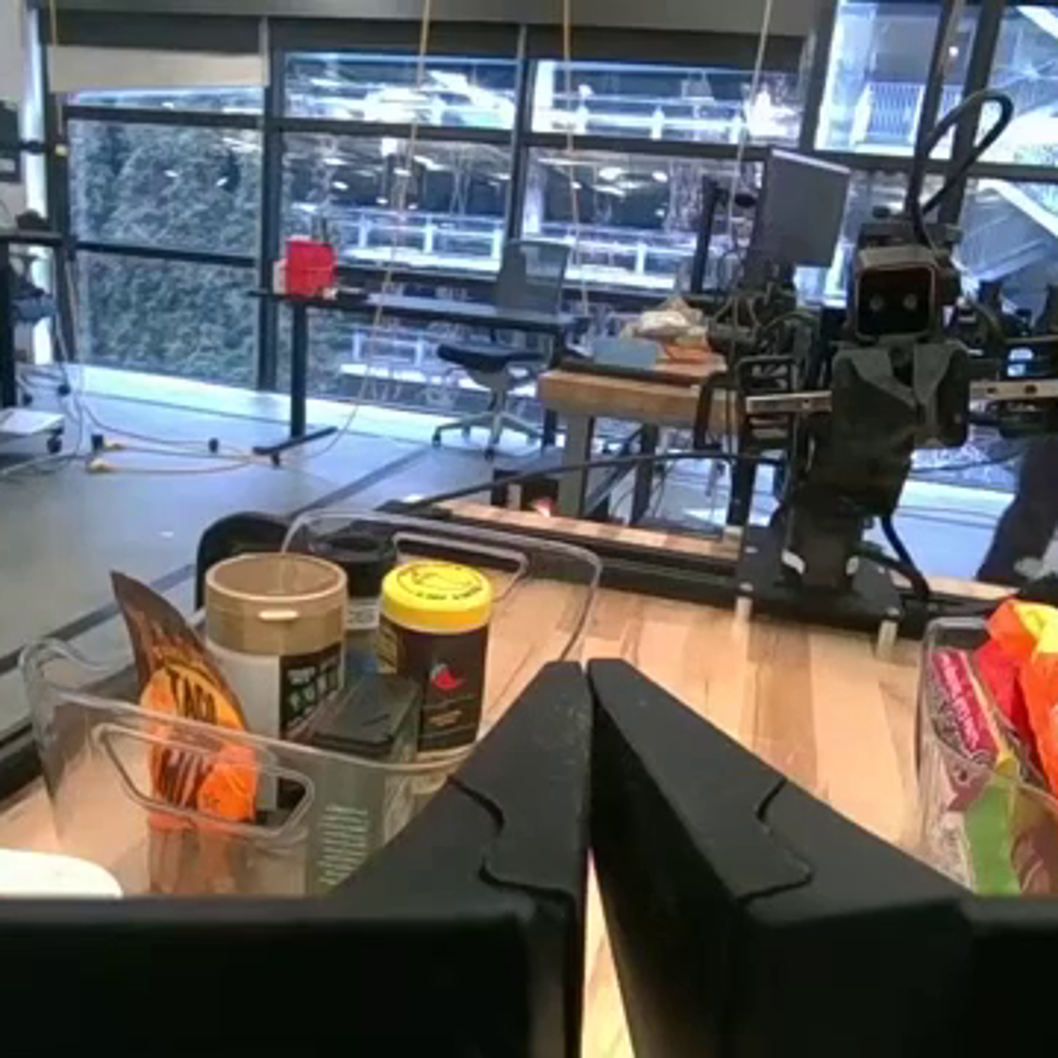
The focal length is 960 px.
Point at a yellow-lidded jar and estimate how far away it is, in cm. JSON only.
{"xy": [439, 598], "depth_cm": 40.1}
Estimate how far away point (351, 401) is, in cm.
502.7
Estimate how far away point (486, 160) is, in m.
4.439
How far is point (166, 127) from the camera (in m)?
4.820
